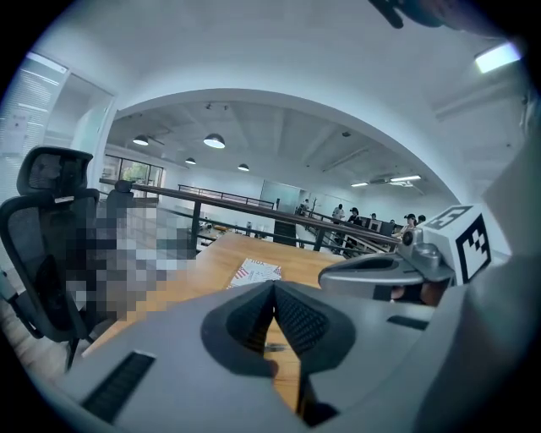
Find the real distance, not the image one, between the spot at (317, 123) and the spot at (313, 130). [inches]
14.5 inches
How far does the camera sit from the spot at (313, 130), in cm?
337.0 centimetres
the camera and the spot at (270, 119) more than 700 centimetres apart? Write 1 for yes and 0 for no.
0
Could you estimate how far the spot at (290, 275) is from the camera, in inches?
22.4 inches
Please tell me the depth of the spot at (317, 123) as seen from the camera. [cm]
300.3 centimetres
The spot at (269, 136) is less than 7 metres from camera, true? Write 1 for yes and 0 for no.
1
